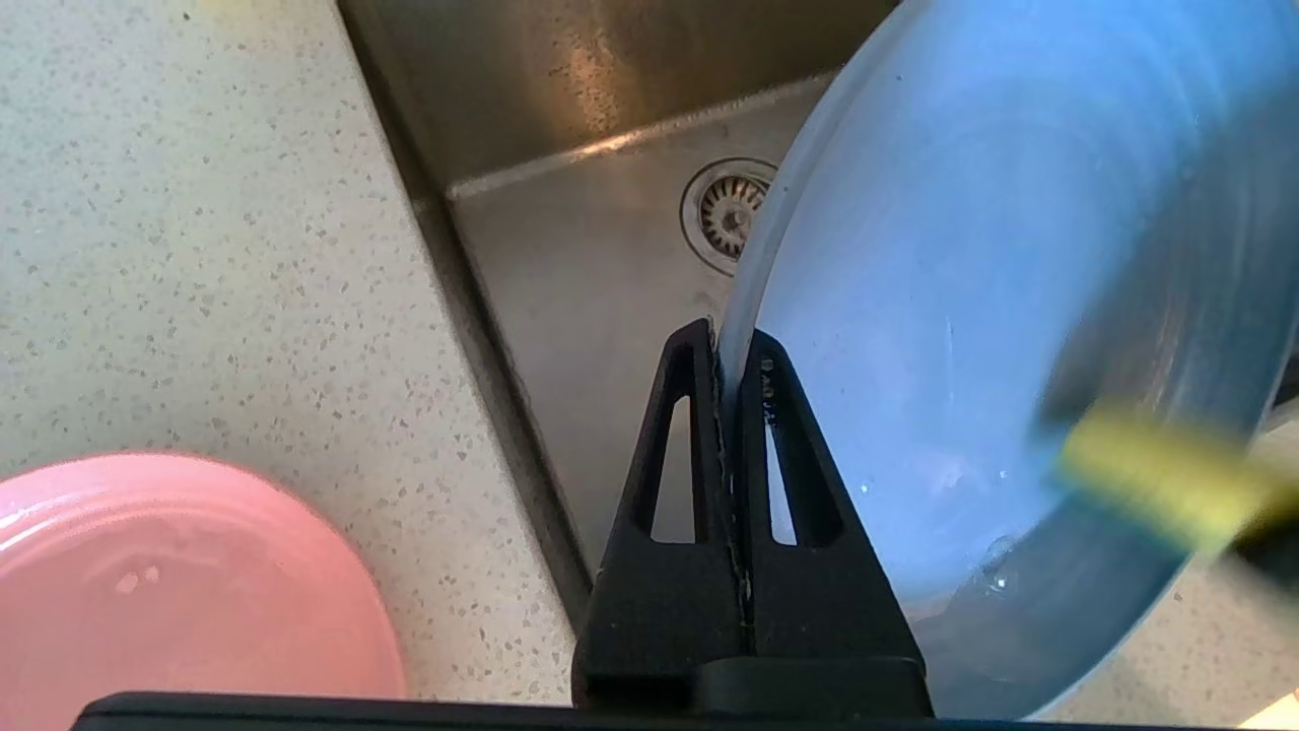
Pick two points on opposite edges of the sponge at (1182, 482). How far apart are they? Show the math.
True span ≈ 3.5 cm
Edges: (1154, 531), (1213, 431)
Span in pixels = √((1213 - 1154)² + (531 - 431)²) = 116 px
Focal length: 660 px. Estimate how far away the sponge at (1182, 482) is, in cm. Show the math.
Depth = focal length × true span / span in pixels = 660 × 3.5 / 116 = 19.9 cm
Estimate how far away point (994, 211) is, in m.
0.157
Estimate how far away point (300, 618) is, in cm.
25.2
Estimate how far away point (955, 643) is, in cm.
18.6
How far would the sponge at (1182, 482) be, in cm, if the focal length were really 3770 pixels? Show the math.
Depth = focal length × true span / span in pixels = 3770 × 3.5 / 116 = 113.8 cm
